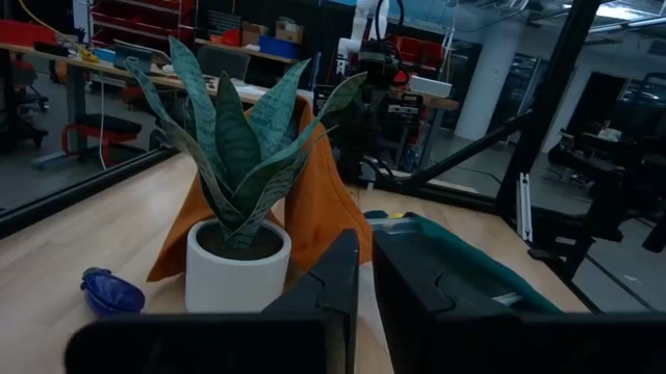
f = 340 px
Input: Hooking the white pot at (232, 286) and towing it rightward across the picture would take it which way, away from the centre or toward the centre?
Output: toward the centre
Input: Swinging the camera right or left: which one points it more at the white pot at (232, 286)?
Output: left
